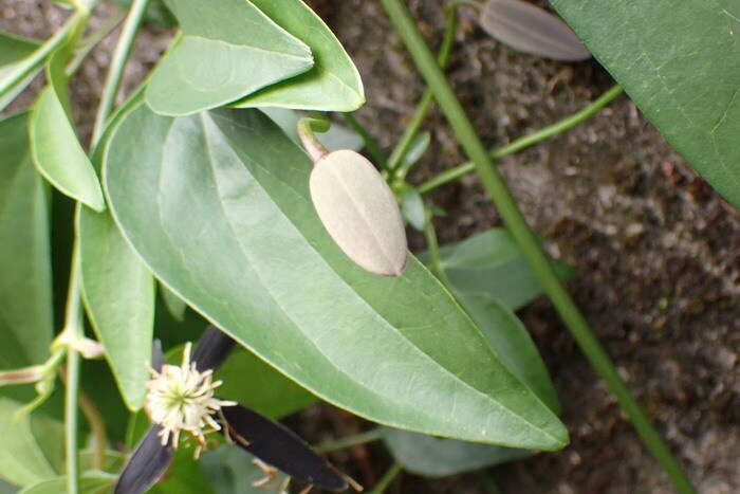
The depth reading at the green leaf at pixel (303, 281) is 17 centimetres.
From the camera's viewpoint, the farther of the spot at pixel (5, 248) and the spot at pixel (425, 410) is the spot at pixel (5, 248).
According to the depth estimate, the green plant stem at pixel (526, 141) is 21 centimetres from the camera.
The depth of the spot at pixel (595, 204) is 22 centimetres.
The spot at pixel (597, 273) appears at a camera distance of 22 centimetres.
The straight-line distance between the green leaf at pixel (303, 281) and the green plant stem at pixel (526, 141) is 6 centimetres.
